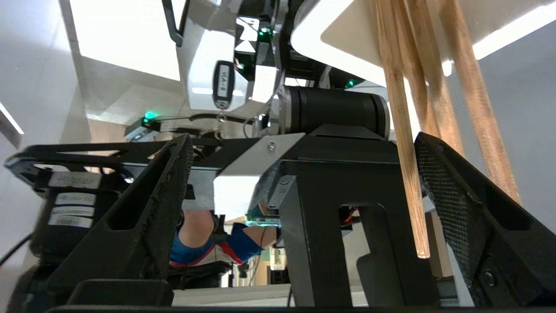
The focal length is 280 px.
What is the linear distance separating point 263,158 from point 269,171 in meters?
0.02

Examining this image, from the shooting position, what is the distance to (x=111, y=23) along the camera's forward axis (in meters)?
0.86

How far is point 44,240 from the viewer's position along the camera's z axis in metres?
0.30

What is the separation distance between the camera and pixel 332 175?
1.166ft

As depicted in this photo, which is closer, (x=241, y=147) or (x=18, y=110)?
(x=241, y=147)

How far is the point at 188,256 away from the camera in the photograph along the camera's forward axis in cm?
145.1

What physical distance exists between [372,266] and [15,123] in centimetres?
69.3

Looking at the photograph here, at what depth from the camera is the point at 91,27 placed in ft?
2.87

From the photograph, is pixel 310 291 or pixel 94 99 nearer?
pixel 310 291

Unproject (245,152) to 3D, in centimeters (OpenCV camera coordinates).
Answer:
(-3.9, -1.1, 35.2)

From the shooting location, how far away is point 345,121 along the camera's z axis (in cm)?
43.0

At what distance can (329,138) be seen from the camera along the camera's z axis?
0.38 metres

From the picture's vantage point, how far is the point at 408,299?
11.68 inches

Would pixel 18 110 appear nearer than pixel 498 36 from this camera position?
No

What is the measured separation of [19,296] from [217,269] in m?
1.33

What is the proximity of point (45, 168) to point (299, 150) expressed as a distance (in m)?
0.30

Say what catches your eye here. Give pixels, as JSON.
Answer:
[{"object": "chopsticks", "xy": [402, 131]}]

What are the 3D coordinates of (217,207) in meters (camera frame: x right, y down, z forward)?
(-0.083, 0.066, 0.404)
